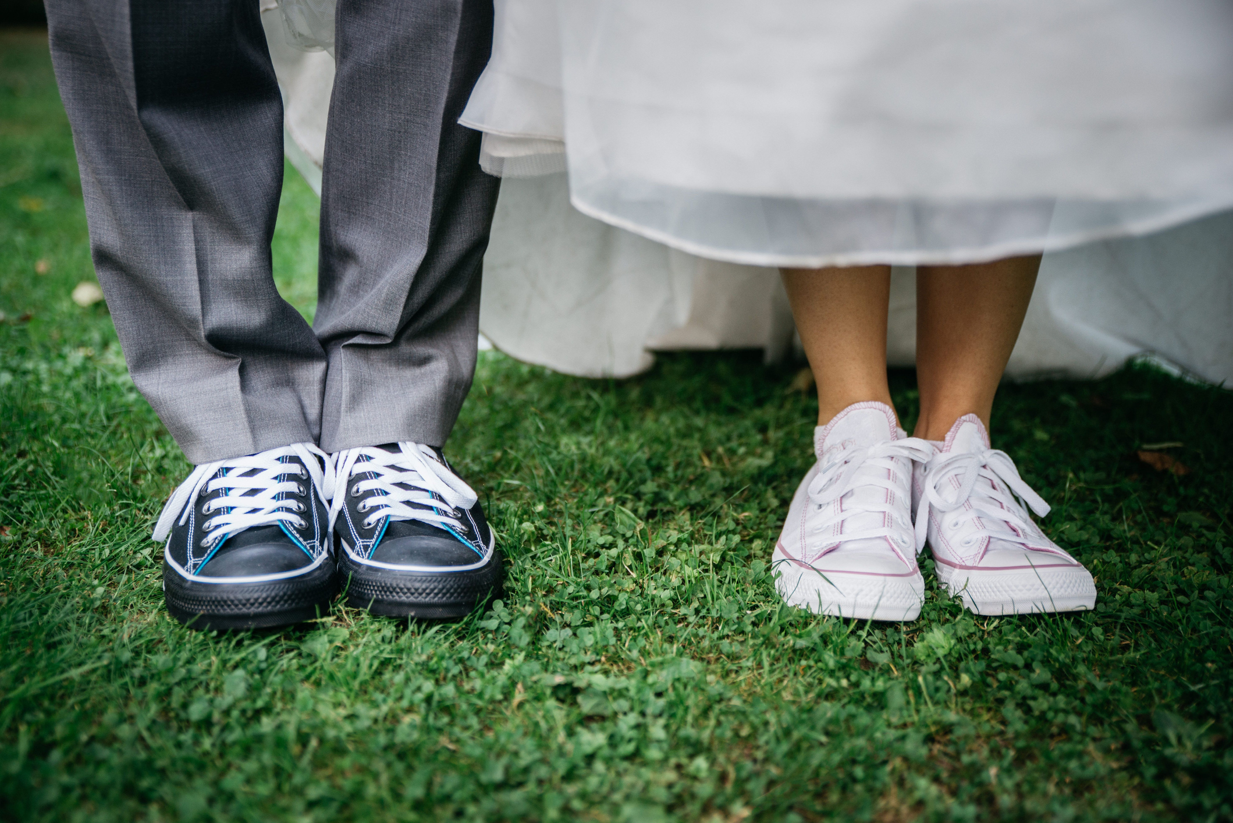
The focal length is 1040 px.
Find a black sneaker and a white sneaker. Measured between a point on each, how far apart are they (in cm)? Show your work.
Black sneaker: pixel (251, 542), depth ≈ 64.0 cm
White sneaker: pixel (855, 521), depth ≈ 69.3 cm
Offset in the image plane ≈ 38.5 cm
Depth offset = 69.3 − 64.0 = 5.3 cm
Distance = √(offset in the image plane² + depth offset²) = √(38.5² + 5.3²) = 38.9 cm
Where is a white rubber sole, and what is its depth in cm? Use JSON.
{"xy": [1020, 590], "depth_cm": 66.1}
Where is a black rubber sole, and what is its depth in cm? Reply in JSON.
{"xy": [249, 600], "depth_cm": 61.6}
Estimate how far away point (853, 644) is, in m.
0.631
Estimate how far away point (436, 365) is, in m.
0.732
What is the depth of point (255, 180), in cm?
67.7
